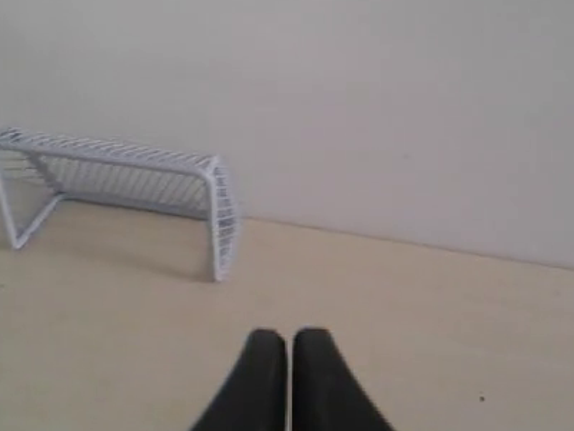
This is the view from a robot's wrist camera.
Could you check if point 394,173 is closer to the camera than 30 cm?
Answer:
Nope.
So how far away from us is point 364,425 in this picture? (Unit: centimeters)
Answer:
8.6 cm.
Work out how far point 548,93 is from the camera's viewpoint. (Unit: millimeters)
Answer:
554 mm.
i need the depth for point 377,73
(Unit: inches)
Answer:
22.7 in.
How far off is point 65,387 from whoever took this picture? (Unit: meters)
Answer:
0.548 m.
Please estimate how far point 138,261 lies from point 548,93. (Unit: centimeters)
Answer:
38.7 cm.
